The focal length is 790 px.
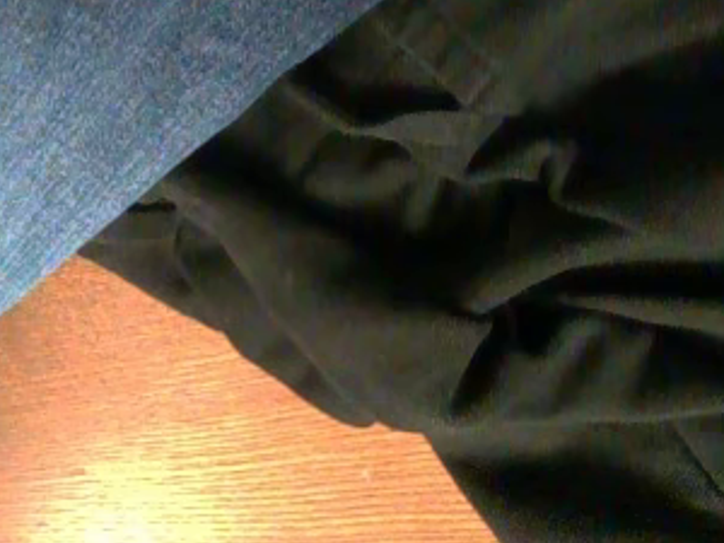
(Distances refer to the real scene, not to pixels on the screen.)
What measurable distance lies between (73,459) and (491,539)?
0.137 m

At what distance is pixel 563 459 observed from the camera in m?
0.200

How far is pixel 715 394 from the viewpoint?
6.97 inches

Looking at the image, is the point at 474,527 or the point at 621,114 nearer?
the point at 621,114

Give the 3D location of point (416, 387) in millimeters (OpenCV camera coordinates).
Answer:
(11, 26, 180)

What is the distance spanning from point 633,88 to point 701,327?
51 millimetres

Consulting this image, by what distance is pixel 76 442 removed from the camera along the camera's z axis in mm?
251

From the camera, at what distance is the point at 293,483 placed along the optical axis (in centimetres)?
23.4

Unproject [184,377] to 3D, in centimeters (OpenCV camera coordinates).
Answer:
(-5.4, 3.2, 23.4)

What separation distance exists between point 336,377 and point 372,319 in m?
0.018

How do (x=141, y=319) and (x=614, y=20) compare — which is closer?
(x=614, y=20)

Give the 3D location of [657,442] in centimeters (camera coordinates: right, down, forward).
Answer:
(6.5, 3.9, 19.1)

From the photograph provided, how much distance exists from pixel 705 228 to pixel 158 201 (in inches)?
4.84

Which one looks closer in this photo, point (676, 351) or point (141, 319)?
point (676, 351)

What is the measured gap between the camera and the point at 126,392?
0.241 metres

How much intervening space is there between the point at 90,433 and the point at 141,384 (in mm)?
30

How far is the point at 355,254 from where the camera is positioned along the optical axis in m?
0.184

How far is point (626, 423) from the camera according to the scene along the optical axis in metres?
0.192

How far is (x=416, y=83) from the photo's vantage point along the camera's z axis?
0.177m

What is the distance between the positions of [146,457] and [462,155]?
0.463ft

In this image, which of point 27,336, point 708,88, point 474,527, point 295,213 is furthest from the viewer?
point 27,336

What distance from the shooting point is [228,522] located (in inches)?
9.60

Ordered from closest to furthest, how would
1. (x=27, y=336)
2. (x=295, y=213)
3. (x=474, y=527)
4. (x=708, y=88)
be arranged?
(x=708, y=88)
(x=295, y=213)
(x=474, y=527)
(x=27, y=336)
